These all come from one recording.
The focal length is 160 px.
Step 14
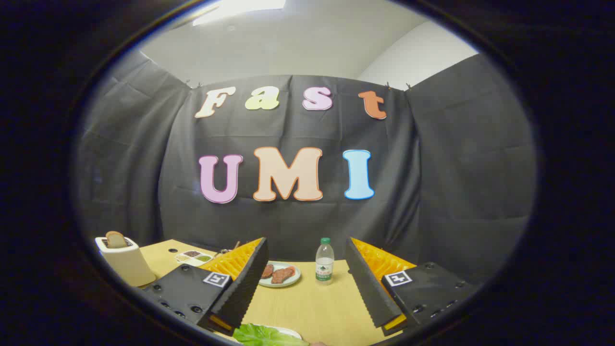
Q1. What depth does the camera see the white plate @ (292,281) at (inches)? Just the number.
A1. 17.5

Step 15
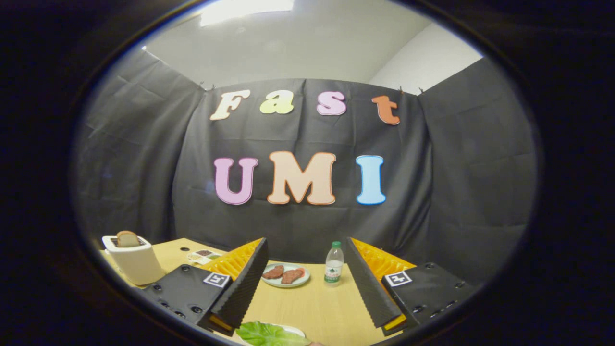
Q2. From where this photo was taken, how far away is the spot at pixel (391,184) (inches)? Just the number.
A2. 31.7

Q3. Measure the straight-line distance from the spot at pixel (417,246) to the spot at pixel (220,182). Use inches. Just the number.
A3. 50.3

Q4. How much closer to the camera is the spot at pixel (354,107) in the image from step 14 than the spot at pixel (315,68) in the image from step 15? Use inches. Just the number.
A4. 30.2

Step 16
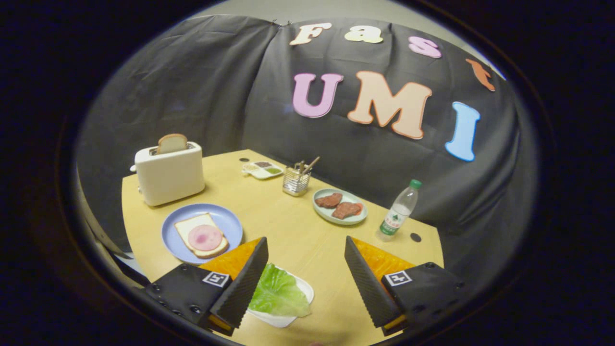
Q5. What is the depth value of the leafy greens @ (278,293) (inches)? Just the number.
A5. 8.2

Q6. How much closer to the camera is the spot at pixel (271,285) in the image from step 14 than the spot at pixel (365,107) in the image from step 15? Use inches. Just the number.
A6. 17.8

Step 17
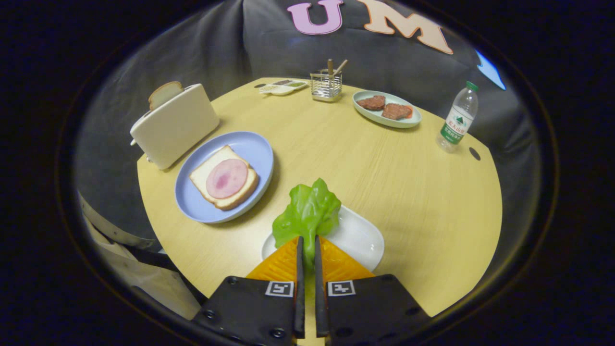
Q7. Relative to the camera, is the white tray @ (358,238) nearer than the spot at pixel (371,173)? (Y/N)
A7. Y.

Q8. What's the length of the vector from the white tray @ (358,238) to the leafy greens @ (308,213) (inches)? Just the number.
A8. 3.5

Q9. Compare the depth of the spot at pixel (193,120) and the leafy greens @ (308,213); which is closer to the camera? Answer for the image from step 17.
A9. leafy greens @ (308,213)

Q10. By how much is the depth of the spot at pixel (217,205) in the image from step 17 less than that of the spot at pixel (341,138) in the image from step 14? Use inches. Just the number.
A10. 24.8

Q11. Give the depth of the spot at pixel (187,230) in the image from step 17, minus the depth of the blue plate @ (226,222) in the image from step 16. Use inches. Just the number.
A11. -5.4

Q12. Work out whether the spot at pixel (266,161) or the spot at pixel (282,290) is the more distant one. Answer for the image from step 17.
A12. spot at pixel (266,161)

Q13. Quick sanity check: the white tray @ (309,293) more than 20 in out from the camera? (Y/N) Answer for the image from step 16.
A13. N.

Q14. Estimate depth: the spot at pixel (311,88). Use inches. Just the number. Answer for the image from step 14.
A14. 33.6

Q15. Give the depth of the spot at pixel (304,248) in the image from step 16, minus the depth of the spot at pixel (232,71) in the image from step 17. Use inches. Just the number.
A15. -11.1

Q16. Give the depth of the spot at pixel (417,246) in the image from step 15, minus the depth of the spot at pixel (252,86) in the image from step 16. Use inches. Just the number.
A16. -4.7

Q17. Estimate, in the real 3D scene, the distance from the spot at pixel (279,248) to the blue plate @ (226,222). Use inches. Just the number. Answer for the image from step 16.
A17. 6.2

